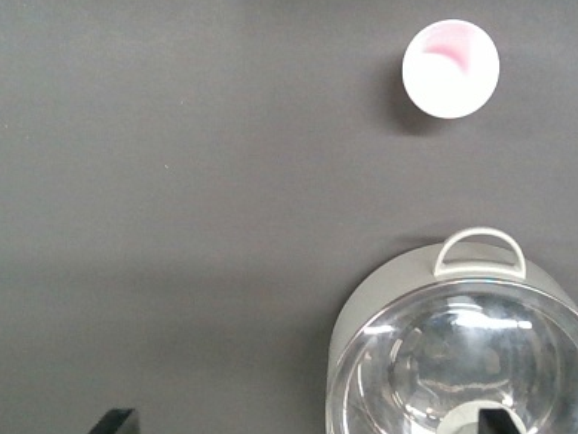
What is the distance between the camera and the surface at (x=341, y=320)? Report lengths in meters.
0.537 meters

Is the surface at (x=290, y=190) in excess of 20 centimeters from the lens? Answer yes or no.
Yes

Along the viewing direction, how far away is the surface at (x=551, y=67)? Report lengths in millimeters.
518 millimeters

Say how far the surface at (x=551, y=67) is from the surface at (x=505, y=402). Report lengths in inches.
12.9 inches

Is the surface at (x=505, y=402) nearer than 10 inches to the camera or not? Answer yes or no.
No

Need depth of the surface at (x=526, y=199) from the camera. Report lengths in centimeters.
54.1 centimeters

